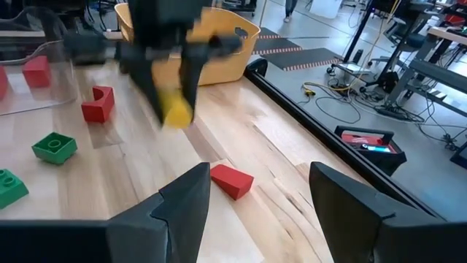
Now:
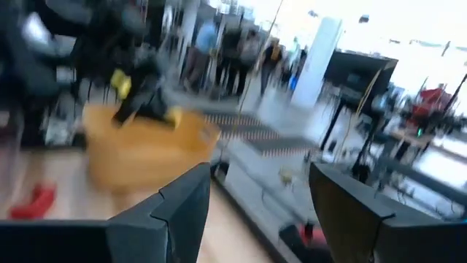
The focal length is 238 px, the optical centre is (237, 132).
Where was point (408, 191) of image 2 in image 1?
[440, 96]
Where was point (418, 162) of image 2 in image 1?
[455, 66]
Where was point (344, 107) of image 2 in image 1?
[375, 10]
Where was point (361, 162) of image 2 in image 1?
[389, 71]
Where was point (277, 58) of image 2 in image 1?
out of view
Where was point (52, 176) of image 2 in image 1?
[102, 82]
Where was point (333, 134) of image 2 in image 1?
[360, 43]
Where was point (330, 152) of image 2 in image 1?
[355, 62]
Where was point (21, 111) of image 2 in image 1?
[52, 18]
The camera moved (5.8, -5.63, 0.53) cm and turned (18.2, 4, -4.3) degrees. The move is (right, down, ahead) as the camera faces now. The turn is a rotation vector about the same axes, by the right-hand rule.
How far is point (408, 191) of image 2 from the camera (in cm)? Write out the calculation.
Match in image 1: (440, 96)
Lens distortion: small
Corrected for the turn = (440, 96) rotated by (-18.2, -4, 4.3) degrees = (414, 186)
Shift in x = 414 - 408 = 6 px, too small to triangulate
Depth by eye ≈ 271.4 cm
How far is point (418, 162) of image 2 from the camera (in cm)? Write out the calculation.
Match in image 1: (455, 66)
Lens distortion: small
Corrected for the turn = (455, 66) rotated by (-18.2, -4, 4.3) degrees = (423, 159)
Shift in x = 423 - 418 = 5 px, too small to triangulate
Depth by eye ≈ 289.0 cm
